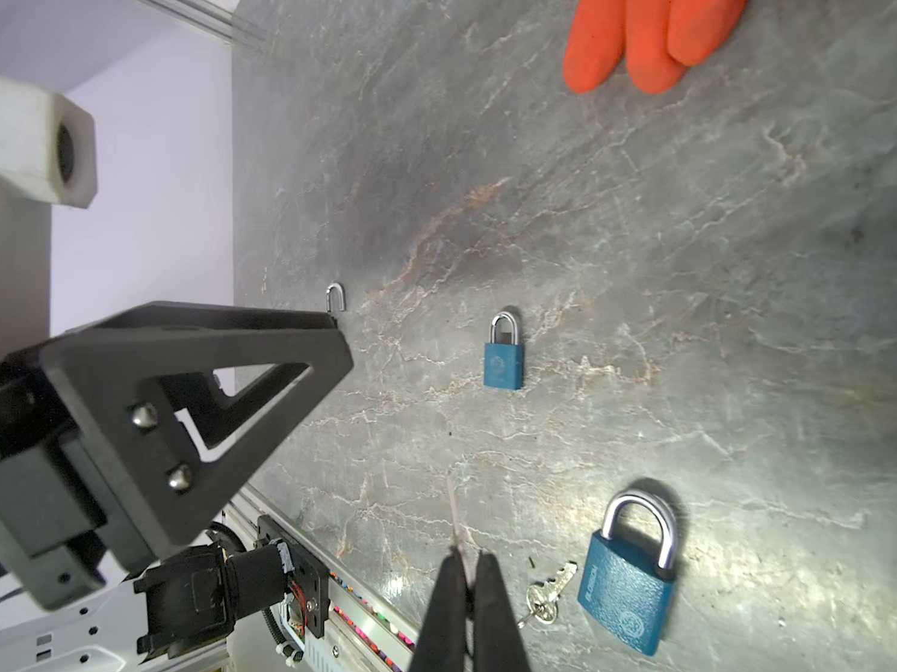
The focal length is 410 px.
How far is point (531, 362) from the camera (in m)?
0.231
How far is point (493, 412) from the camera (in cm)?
25.3
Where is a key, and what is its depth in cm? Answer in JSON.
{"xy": [541, 592], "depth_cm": 22.7}
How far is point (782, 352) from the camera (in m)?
0.149
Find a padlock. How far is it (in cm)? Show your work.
Pixel: (625, 582)
Endpoints: (614, 634), (649, 494)
Size in the image = √((649 − 614)² + (634 − 494)²) = 144 px
Real size ≈ 6.2 cm
Depth = focal length × real size / size in the image = 410 × 6.2 / 144 = 17.7 cm
